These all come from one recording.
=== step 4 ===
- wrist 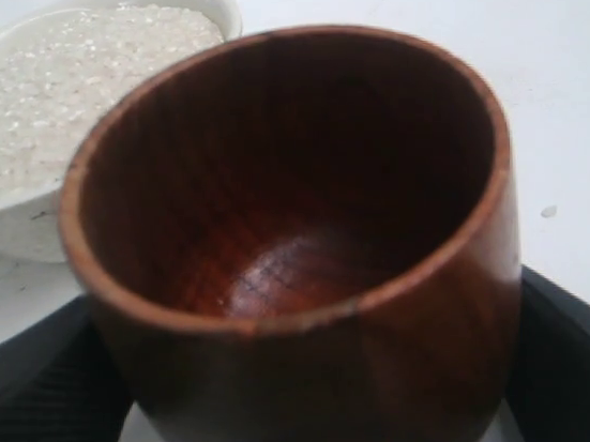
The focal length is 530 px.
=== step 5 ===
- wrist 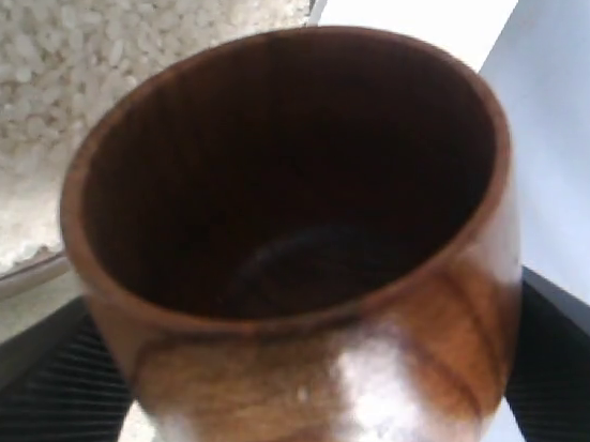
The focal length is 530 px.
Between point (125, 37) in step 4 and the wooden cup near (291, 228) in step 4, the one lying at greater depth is point (125, 37) in step 4.
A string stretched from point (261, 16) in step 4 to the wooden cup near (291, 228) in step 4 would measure 19.1 cm.
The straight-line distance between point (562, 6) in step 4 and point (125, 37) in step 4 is 18.2 cm.
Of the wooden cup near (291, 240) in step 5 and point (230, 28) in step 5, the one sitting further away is point (230, 28) in step 5.
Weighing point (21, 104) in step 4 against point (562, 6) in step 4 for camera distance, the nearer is point (21, 104) in step 4.
